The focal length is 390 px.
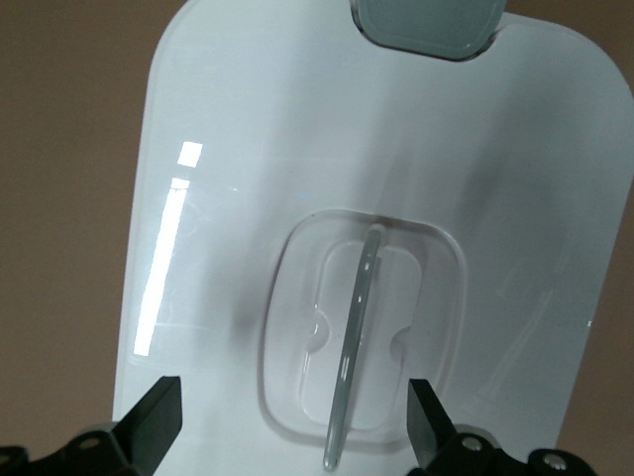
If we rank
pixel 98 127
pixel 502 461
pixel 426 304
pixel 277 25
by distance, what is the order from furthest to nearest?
pixel 98 127, pixel 426 304, pixel 277 25, pixel 502 461

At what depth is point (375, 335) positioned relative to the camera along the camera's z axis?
202 millimetres

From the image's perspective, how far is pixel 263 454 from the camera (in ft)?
0.684

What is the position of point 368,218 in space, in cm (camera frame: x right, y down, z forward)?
(2.4, -1.2, 19.3)

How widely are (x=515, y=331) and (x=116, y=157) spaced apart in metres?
0.278

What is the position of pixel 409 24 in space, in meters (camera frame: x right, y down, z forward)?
(0.041, -0.099, 0.174)

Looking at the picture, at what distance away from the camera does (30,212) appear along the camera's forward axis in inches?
11.30

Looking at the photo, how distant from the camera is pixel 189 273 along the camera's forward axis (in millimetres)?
194

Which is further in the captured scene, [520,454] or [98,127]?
[98,127]

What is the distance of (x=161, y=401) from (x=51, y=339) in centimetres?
25.9

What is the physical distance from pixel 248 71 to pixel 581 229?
0.605 feet

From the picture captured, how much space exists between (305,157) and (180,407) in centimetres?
12.2

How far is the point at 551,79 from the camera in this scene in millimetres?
182

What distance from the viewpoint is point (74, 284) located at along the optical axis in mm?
311

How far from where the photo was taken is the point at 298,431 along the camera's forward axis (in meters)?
0.207

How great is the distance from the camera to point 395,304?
0.201 m

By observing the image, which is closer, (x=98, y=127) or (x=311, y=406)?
(x=311, y=406)
